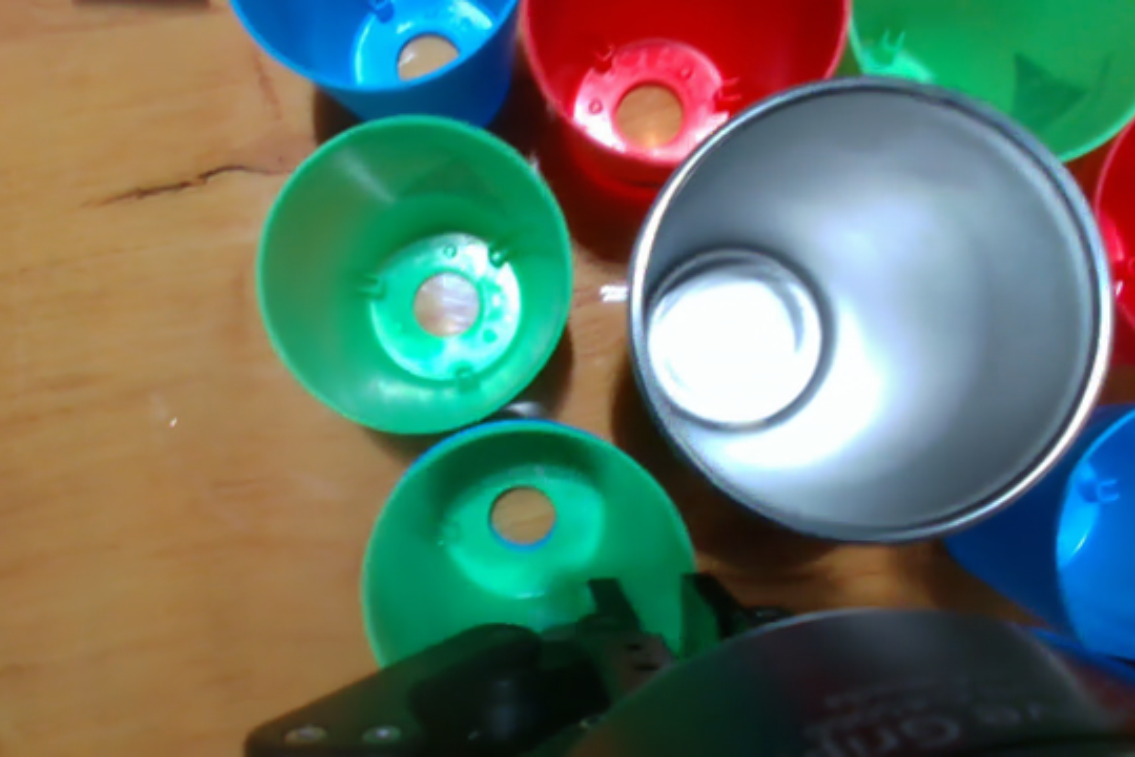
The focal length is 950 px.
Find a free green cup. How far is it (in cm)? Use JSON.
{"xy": [484, 566], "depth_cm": 30.1}
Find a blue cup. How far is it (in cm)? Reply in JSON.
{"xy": [339, 41], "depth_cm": 30.9}
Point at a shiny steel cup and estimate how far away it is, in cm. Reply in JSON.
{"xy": [871, 291], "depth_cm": 28.1}
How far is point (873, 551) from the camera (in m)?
0.317
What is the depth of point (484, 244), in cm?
31.4
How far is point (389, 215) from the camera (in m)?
0.286
